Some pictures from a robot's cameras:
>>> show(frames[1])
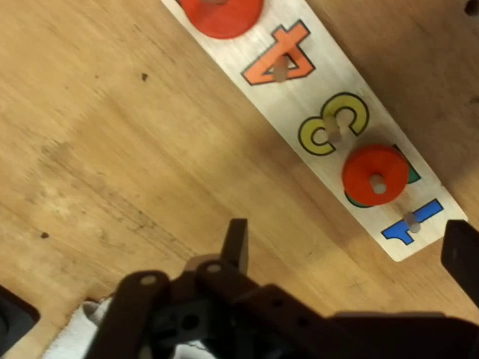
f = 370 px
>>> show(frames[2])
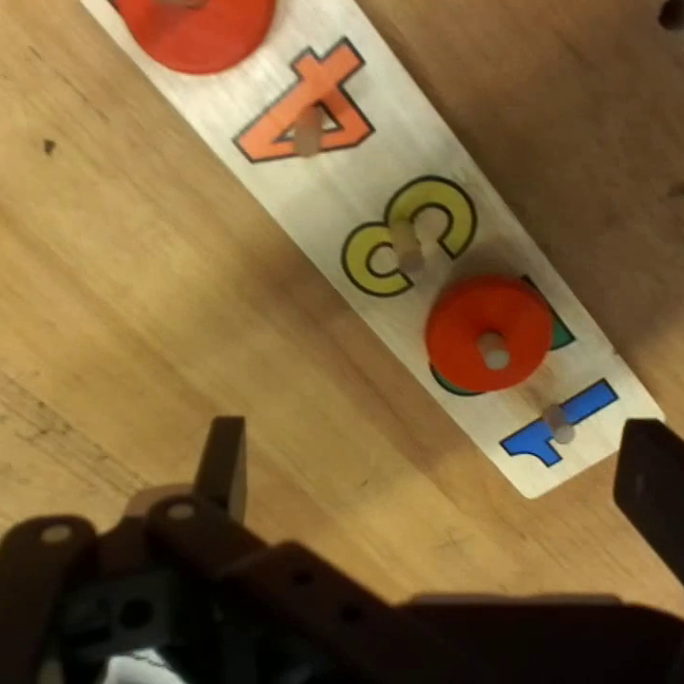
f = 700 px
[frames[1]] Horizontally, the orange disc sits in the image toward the right.
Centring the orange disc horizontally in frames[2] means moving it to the left.
